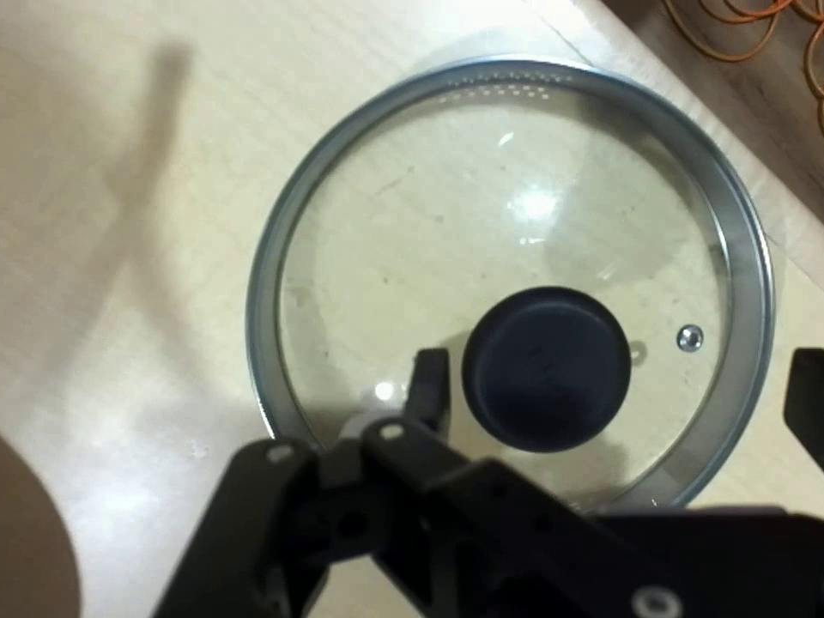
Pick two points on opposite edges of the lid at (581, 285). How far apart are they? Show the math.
Real size ≈ 21.7 cm
Opposite edges: (271, 214), (771, 329)
Apparent size = √((771 − 271)² + (329 − 214)²) = 513 px
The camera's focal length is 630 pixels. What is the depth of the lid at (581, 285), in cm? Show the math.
Depth = focal length × real size ÷ apparent size = 630 × 21.7 ÷ 513 = 26.6 cm
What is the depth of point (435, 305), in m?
0.279
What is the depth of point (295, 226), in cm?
26.5
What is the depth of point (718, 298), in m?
0.294
